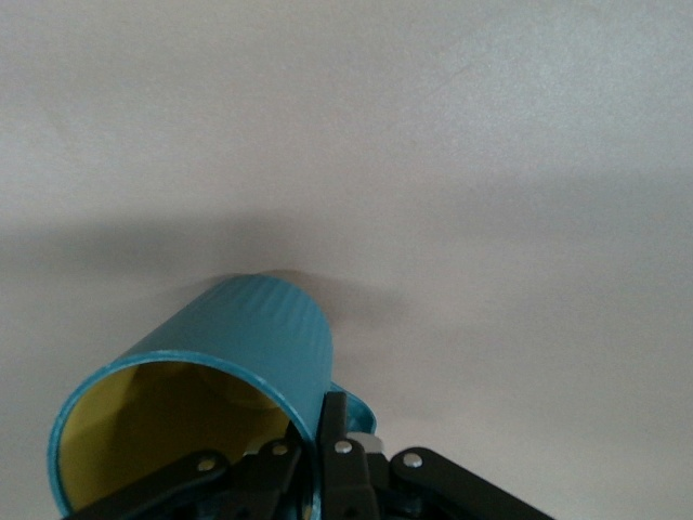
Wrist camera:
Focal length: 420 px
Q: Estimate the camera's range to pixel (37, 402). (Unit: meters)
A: 0.249 meters
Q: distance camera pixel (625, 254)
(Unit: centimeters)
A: 22.6 centimeters
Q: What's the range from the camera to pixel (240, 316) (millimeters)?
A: 150 millimeters
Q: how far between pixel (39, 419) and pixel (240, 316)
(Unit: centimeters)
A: 19.5 centimeters
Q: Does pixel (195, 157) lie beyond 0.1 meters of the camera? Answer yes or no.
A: Yes
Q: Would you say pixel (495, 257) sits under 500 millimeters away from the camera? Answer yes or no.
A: Yes
